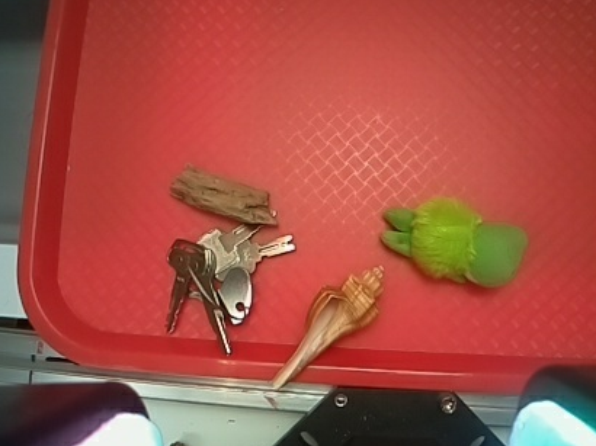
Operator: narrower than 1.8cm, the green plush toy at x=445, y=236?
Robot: nope
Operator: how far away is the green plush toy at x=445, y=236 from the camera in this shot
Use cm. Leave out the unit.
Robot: 26.3
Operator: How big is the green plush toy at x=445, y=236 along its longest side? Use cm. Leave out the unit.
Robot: 8.1
